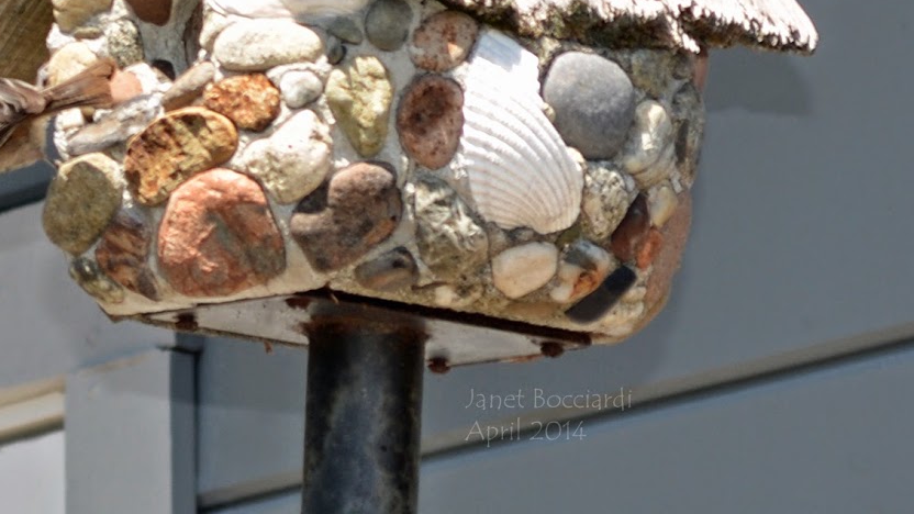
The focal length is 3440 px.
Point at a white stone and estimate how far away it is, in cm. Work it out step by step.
Pixel: (265, 44)
Edge pixels: (213, 47), (322, 42)
Size in pixels = sqrt((322 - 213)^2 + (47 - 42)^2) = 109 px
Actual size: about 4.5 cm
Depth = focal length * actual size / size in pixels = 3440 * 4.5 / 109 = 142.0 cm
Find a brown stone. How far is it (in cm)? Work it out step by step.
Pixel: (219, 236)
Edge pixels: (203, 295), (236, 172)
Size in pixels = sqrt((236 - 203)^2 + (295 - 172)^2) = 127 px
Actual size: about 5.2 cm
Depth = focal length * actual size / size in pixels = 3440 * 5.2 / 127 = 140.9 cm
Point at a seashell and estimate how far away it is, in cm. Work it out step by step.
Pixel: (514, 142)
Edge pixels: (483, 33), (539, 232)
Size in pixels = sqrt((539 - 483)^2 + (232 - 33)^2) = 207 px
Actual size: about 8.4 cm
Depth = focal length * actual size / size in pixels = 3440 * 8.4 / 207 = 139.6 cm
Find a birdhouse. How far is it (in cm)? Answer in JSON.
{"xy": [357, 32], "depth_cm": 141.9}
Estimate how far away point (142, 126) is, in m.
1.442
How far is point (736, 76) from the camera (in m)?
1.889
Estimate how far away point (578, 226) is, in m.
1.432
